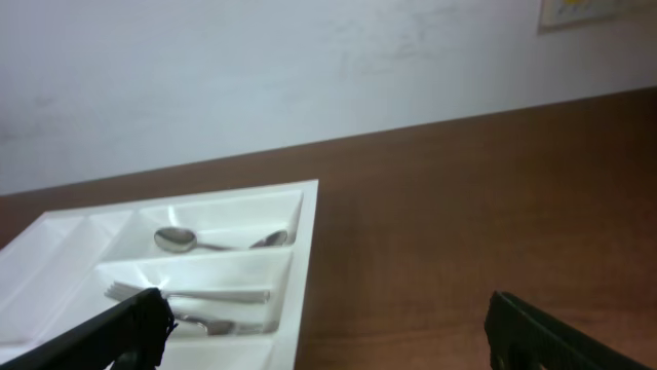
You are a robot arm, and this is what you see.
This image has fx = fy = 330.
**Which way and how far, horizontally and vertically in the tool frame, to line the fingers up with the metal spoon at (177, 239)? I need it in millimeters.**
219 left, 204 down

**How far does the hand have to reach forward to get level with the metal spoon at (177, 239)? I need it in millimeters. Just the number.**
332

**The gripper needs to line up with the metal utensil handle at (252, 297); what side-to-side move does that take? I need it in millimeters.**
89 left

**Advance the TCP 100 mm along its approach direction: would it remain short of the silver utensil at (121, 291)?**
yes

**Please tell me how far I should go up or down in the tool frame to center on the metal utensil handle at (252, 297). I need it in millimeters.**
216 down

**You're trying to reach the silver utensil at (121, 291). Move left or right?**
left

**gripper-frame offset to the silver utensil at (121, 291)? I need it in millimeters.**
255 left, 221 down, 245 forward

